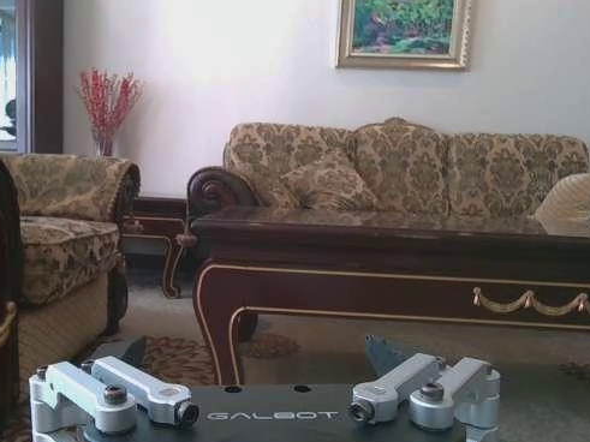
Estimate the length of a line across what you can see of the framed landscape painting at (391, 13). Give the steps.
Physical size ~ 78.1 cm
Edges: (340, 12), (470, 15)
Size in the image = sqrt((470 - 340)**2 + (15 - 12)**2) = 130 px
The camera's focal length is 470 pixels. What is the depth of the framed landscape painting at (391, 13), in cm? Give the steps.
Depth = focal length * physical size / size in the image = 470 * 78.1 / 130 = 282.4 cm
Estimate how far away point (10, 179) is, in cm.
96.9
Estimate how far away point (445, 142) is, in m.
2.727
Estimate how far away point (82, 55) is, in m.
3.102
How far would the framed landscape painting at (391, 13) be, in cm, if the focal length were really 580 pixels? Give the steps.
Depth = focal length * physical size / size in the image = 580 * 78.1 / 130 = 348.4 cm
